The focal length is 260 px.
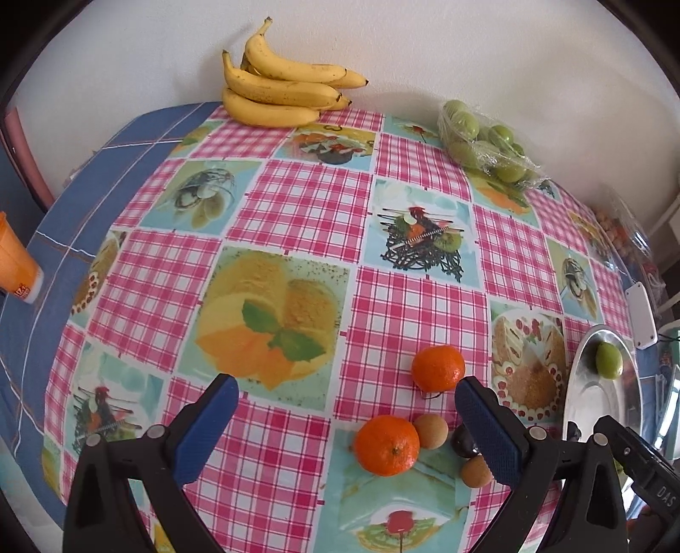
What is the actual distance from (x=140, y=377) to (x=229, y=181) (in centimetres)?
21.5

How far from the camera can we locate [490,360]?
0.192 m

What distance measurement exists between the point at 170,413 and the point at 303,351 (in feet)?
0.370

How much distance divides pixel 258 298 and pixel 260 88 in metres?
0.301

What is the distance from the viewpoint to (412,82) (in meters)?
0.301

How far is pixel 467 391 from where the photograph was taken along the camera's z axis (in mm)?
95

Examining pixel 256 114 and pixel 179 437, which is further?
pixel 256 114

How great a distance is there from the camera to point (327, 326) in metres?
0.190

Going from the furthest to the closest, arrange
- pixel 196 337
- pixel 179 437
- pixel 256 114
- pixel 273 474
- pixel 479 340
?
pixel 256 114 → pixel 479 340 → pixel 196 337 → pixel 273 474 → pixel 179 437

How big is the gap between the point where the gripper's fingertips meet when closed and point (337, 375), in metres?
0.049

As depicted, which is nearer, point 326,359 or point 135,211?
point 326,359

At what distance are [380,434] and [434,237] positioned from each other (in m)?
0.187

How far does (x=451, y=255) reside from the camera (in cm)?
23.4

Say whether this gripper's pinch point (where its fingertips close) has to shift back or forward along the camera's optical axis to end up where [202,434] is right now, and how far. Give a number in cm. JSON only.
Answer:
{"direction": "back", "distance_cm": 5.9}

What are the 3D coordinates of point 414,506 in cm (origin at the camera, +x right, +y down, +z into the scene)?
(4.9, 14.5, 13.6)

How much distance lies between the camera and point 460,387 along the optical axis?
0.332 ft

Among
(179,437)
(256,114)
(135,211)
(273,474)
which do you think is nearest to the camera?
(179,437)

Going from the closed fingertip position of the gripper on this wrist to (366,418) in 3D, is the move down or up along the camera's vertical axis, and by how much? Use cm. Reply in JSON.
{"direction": "down", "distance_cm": 4.6}

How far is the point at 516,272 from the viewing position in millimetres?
238

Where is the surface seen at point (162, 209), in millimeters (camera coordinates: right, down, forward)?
(-198, -98, 222)

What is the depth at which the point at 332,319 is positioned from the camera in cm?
19.3

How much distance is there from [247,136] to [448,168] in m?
0.278

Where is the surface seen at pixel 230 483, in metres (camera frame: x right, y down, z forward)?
(-0.076, 0.123, 0.131)

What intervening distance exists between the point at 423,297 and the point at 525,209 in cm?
24.0

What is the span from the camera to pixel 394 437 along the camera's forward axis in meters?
0.131

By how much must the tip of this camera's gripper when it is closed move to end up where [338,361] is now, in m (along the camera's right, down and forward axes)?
(-0.004, 0.008, 0.049)

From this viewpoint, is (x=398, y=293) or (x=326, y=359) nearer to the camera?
(x=326, y=359)
